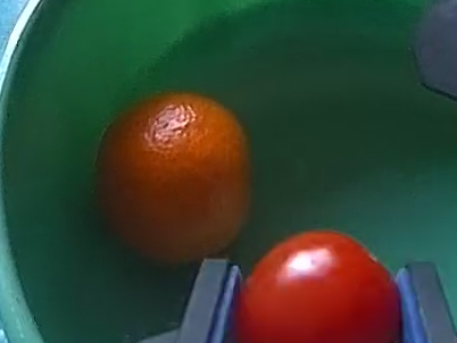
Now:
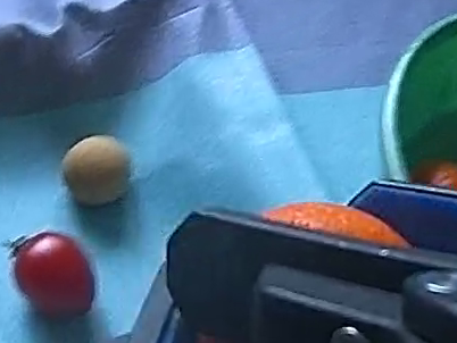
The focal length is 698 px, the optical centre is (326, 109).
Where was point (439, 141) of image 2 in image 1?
[210, 55]
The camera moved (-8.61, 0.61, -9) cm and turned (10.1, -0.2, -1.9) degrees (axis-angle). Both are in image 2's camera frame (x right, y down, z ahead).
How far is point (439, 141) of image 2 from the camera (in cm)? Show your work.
Same point in image 1: (210, 55)
Lens distortion: small
Corrected for the turn = (210, 55) rotated by (-10.1, 0.2, 1.9) degrees = (212, 175)
Parallax in x = 212 - 439 = -227 px
Pixels from centre = 212 - 326 = -114 px
Depth = (focal length * move right - pixels from centre * move ahead) / parallax = (698 * (-8.61) - (-114) * (-9)) / (-227) = (-6009.78 - 1026) / (-227) = -7035.78 / (-227) = 31.0 cm
